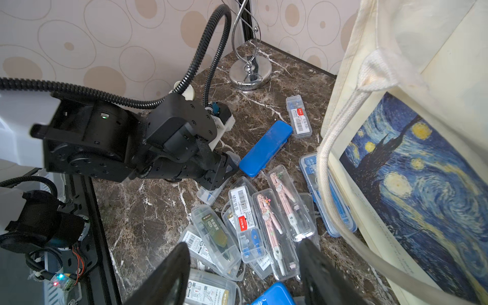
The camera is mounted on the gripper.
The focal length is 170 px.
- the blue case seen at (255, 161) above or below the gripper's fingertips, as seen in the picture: Above
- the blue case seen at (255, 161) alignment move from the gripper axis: 2.5 centimeters right, 10.8 centimeters down
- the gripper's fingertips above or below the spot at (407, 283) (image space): Above
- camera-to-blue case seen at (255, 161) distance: 39.4 centimeters
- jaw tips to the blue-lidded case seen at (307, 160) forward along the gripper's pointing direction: 26.6 centimeters
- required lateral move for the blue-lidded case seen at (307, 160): Right
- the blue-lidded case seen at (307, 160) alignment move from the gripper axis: 13.9 centimeters right, 9.6 centimeters down
